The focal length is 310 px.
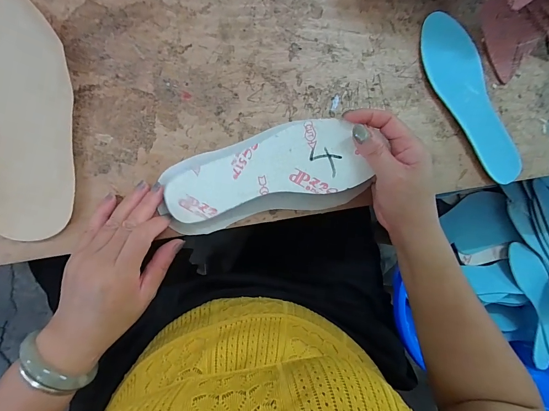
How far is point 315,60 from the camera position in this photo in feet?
1.154

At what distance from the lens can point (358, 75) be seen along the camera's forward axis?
0.359 meters

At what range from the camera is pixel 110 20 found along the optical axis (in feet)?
1.040

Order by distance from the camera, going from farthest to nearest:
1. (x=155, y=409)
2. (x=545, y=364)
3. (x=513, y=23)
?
(x=545, y=364)
(x=513, y=23)
(x=155, y=409)

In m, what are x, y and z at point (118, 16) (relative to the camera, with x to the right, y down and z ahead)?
(-0.163, -0.199, 0.318)

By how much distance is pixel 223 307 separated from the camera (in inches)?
14.11

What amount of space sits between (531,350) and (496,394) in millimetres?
385

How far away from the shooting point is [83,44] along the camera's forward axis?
0.310m

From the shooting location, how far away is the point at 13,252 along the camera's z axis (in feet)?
0.952

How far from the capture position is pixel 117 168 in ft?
1.017

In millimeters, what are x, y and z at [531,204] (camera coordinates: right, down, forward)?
(491, -2, 594)

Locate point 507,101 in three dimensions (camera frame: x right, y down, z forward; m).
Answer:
(0.295, -0.132, 0.390)

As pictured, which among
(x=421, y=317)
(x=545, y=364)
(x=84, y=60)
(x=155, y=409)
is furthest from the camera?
(x=545, y=364)

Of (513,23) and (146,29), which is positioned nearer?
(146,29)

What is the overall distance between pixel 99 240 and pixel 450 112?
408 millimetres

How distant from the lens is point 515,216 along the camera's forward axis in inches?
22.68

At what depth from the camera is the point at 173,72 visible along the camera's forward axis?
0.324 m

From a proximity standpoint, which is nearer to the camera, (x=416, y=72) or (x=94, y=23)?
(x=94, y=23)

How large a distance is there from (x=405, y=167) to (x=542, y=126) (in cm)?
26.0

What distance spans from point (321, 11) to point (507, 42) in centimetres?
23.8

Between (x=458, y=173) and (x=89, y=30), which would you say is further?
(x=458, y=173)

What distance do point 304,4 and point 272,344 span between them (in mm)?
374

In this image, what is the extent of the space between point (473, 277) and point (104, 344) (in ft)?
2.104
